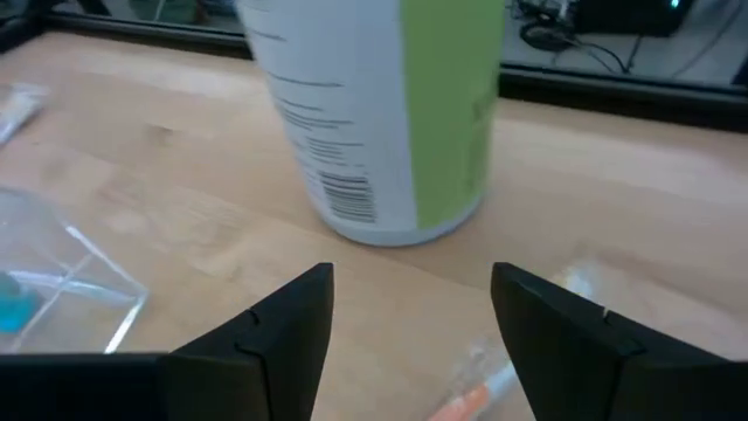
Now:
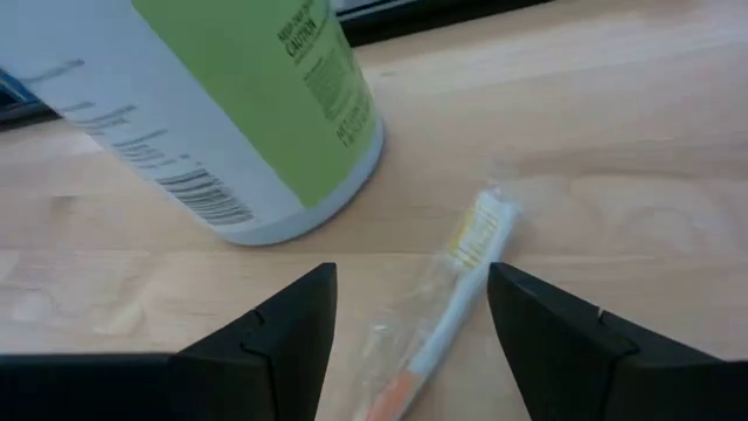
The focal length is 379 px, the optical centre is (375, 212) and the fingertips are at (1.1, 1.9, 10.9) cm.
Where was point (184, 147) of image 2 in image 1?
[363, 160]
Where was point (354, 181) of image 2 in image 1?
[457, 220]
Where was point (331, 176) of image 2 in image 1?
[446, 211]
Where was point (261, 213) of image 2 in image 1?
[382, 221]
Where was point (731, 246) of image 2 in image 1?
out of view
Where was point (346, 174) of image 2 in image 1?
[456, 213]
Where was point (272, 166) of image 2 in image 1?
[414, 192]
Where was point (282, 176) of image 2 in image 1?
[416, 201]
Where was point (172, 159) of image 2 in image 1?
[346, 163]
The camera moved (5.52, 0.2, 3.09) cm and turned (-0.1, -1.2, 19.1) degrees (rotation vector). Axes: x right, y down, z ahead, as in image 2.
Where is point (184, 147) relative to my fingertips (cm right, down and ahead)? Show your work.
Same point in image 1: (363, 160)
Lens distortion: small
Corrected for the turn = (363, 160) rotated by (0.1, 1.2, -19.1) degrees = (354, 165)
Disparity in x = 354 - 184 = 170 px
Pixels from centre = 354 - 375 = -21 px
Depth = (focal length × move right - pixels from centre × move ahead) / disparity = (379 × 5.52 - (-21) × 3.09) / 170 = (2092.08 - (-64.89)) / 170 = 2156.97 / 170 = 12.7 cm
Right of the camera = (x - centre x) × depth / focal length = (184 - 375) × 12.7 / 379 = -6.4 cm
Down from the camera = (y - centre y) × depth / focal length = (147 - 212) × 12.7 / 379 = -2.2 cm
From the fingertips = (right, down, depth) - fingertips = (-6.4, -2.2, 12.7) - (1.1, 1.9, 10.9) = (-7.5, -4.1, 1.8) cm
Between the fingers? no
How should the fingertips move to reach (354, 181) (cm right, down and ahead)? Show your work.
Same point in image 1: (457, 220)
Lens distortion: small
Corrected for the turn = (457, 220) rotated by (0.1, 1.2, -19.1) degrees = (463, 191)
Disparity in x = 463 - 354 = 109 px
Pixels from centre = 463 - 375 = 88 px
Depth = (focal length × move right - pixels from centre × move ahead) / disparity = (379 × 5.52 - 88 × 3.09) / 109 = (2092.08 - 271.92) / 109 = 1820.16 / 109 = 16.7 cm
Right of the camera = (x - centre x) × depth / focal length = (354 - 375) × 16.7 / 379 = -0.9 cm
Down from the camera = (y - centre y) × depth / focal length = (181 - 212) × 16.7 / 379 = -1.4 cm
From the fingertips = (right, down, depth) - fingertips = (-0.9, -1.4, 16.7) - (1.1, 1.9, 10.9) = (-2.0, -3.3, 5.8) cm
Between the fingers? no
